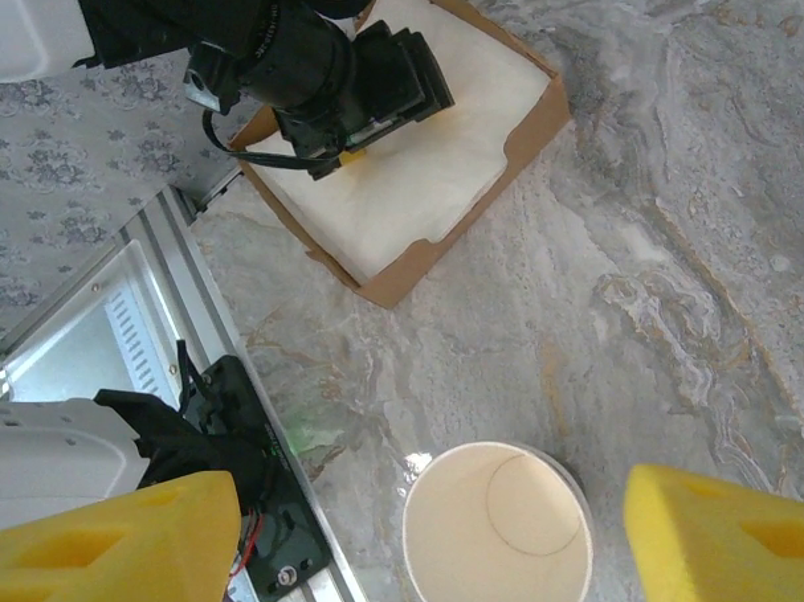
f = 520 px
From the camera's view, to reach the cardboard tray @ (546, 118), which way must the paper @ (421, 176) travel horizontally?
right

Would a 0.1 m advance of the gripper leave its fingertips short of the spot where they're even with the paper @ (421, 176)? Answer yes or no.
yes

